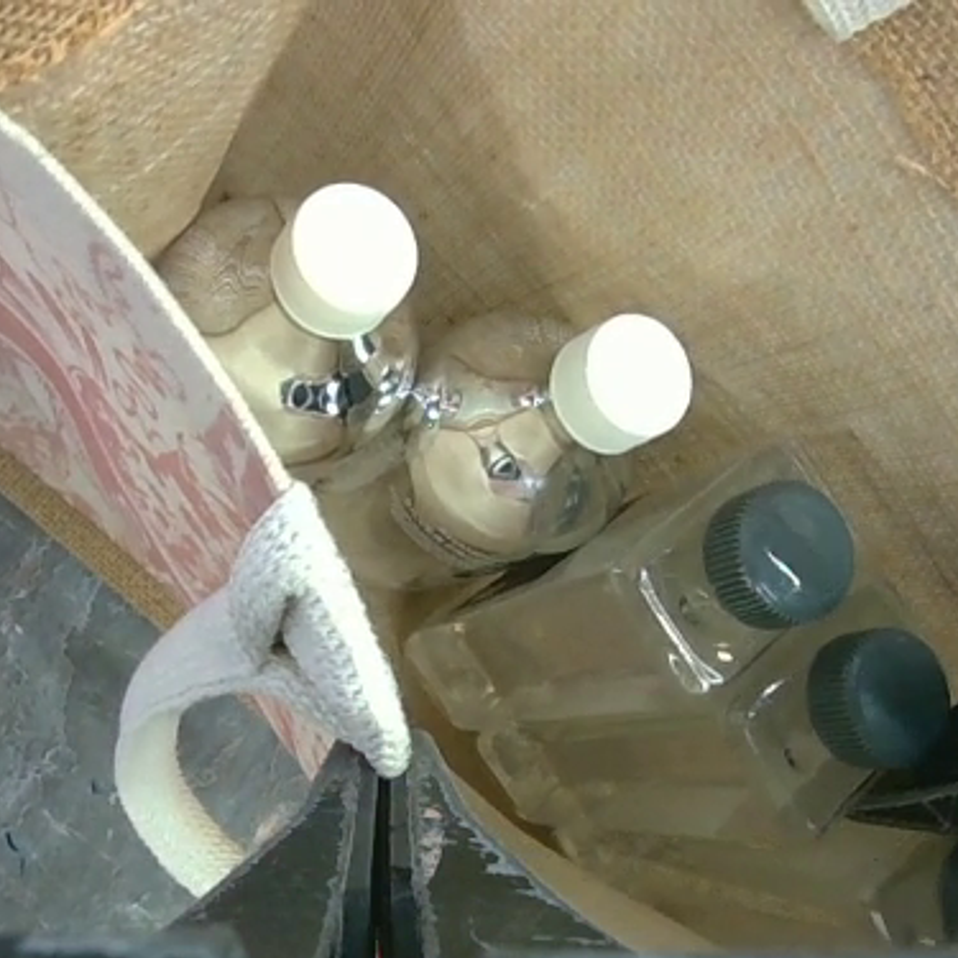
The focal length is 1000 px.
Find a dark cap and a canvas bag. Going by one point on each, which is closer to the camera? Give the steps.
Dark cap: pixel (777, 547), depth ≈ 24.0 cm
Canvas bag: pixel (908, 228), depth ≈ 21.0 cm
Compare the depths: 21.0 < 24.0
Answer: canvas bag
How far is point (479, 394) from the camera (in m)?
0.27
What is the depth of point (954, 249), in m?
0.21
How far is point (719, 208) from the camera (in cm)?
22.5
